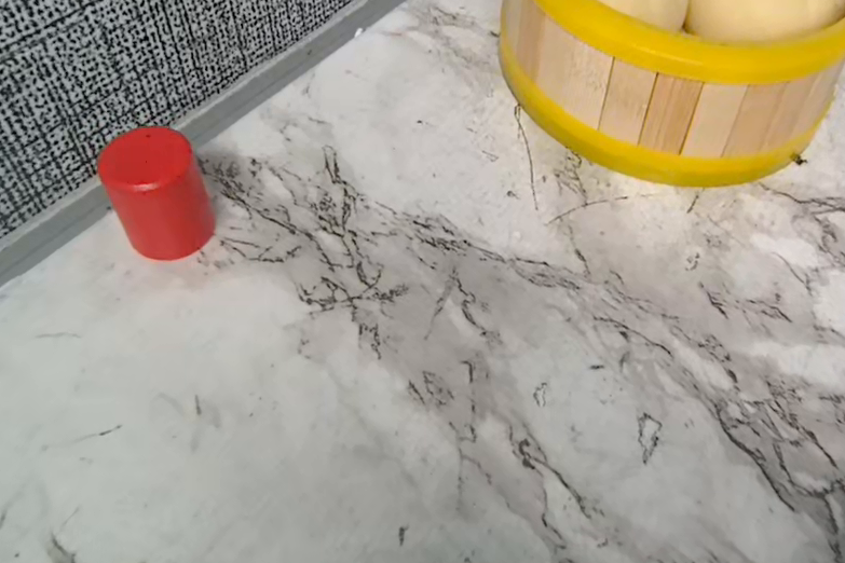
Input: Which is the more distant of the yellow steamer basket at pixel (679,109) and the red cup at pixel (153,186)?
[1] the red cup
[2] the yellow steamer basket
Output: 2
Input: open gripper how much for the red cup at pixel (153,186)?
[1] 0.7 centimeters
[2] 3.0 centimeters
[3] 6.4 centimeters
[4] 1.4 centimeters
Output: 2
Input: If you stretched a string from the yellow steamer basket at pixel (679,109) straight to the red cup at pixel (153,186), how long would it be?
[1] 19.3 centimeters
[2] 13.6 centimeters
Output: 1
